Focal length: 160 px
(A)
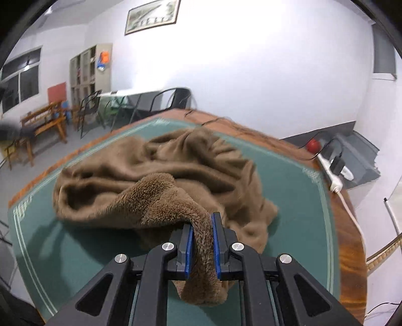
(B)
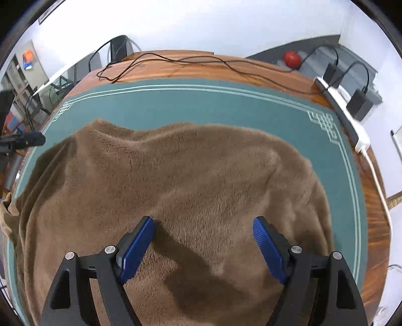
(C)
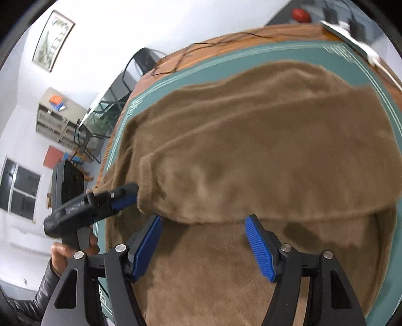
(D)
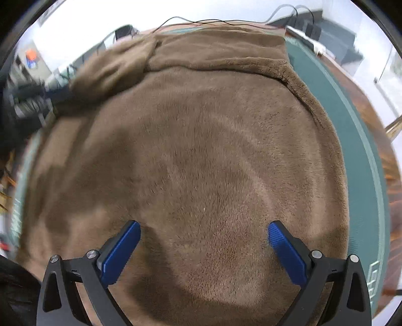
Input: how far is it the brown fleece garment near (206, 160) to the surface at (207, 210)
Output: 0.04 meters
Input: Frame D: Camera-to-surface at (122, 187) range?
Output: 0.12 meters
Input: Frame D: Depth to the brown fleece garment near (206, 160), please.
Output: 0.13 meters
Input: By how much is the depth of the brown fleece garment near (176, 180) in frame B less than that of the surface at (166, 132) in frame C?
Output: 0.11 meters
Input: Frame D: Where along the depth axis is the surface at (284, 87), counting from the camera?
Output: 0.15 meters
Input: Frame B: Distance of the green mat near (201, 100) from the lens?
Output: 0.24 meters
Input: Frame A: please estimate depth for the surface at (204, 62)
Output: 1.67 meters
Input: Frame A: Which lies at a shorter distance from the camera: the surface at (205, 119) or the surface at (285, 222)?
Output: the surface at (285, 222)
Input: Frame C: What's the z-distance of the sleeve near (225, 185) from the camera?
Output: 0.17 meters
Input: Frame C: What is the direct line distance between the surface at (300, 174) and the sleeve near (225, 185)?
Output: 0.08 meters
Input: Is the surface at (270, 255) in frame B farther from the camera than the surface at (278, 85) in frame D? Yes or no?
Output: no
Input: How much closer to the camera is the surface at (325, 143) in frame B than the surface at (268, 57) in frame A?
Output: 1.14 meters
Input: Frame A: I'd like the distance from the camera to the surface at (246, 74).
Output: 1.58 meters
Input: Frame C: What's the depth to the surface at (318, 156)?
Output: 0.13 meters
